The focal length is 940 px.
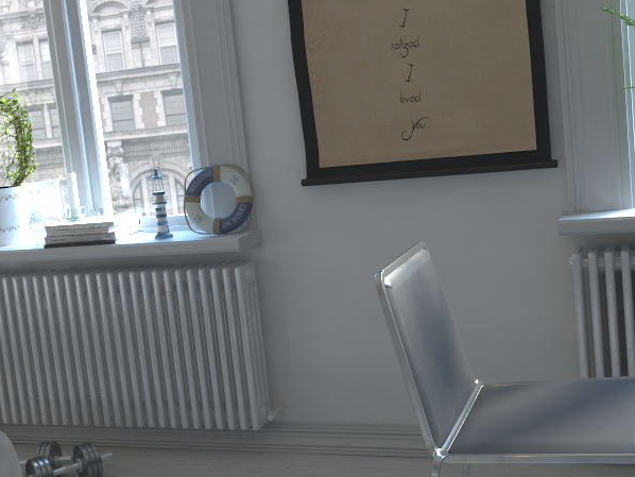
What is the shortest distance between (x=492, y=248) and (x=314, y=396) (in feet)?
2.57

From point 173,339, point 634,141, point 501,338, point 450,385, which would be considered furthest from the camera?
point 173,339

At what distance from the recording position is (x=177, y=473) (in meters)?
3.06

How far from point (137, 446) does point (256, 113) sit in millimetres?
1267

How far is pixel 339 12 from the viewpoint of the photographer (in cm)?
287

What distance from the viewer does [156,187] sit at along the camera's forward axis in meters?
3.14

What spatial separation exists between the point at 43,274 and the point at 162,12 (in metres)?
1.01

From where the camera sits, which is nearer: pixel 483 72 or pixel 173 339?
pixel 483 72

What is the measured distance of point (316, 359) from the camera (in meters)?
3.12

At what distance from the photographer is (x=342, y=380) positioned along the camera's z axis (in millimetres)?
3109

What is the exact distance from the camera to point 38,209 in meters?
3.54

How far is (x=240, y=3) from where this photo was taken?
118 inches

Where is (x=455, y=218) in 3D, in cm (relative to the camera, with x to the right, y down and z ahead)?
(42, -6, 290)

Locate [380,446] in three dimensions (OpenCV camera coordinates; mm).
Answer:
(203, 672, 3051)

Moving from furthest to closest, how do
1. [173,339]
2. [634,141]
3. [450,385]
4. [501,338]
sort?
1. [173,339]
2. [501,338]
3. [634,141]
4. [450,385]

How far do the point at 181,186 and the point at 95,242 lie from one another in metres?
0.38

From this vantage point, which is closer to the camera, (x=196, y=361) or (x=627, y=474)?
(x=627, y=474)

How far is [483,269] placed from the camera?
9.49ft

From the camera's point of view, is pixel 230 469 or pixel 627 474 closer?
pixel 627 474

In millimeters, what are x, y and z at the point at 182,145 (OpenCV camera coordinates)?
(-476, -329, 3296)

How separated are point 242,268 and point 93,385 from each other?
0.72 metres

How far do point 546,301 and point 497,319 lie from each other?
158 millimetres

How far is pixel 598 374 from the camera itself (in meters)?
2.69
